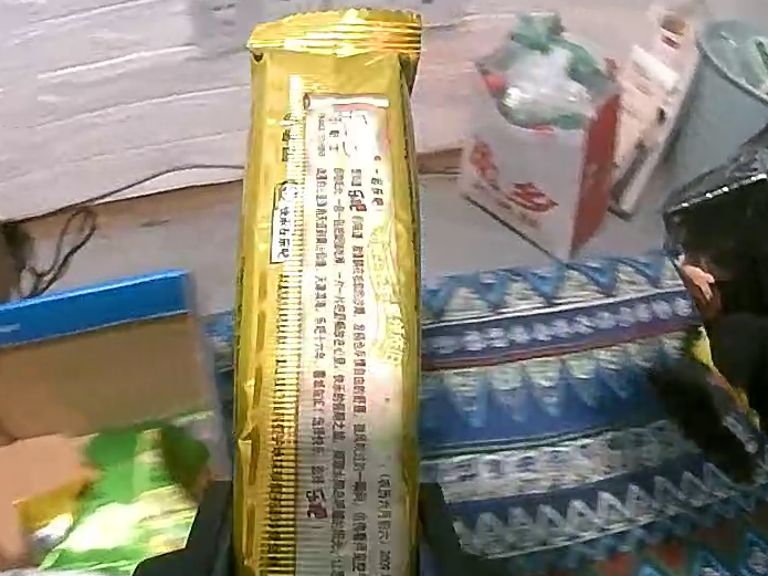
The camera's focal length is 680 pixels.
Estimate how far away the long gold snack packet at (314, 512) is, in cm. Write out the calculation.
Real span ~ 2.9 cm
Edges: (232, 512), (417, 512)
Span in the image = 417 - 232 = 185 px
Depth = focal length * real span / span in the image = 680 * 2.9 / 185 = 10.7 cm
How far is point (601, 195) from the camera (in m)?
0.855
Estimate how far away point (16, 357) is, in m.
0.291
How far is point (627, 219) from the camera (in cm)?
94.7
